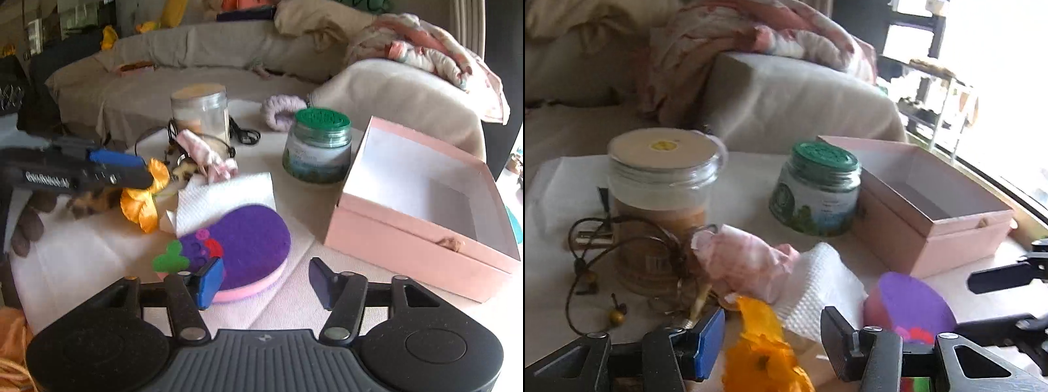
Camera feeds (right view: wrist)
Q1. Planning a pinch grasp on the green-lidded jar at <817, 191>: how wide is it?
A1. 76 mm

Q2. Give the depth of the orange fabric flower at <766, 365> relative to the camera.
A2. 144 mm

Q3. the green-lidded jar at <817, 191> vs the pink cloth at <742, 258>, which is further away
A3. The green-lidded jar

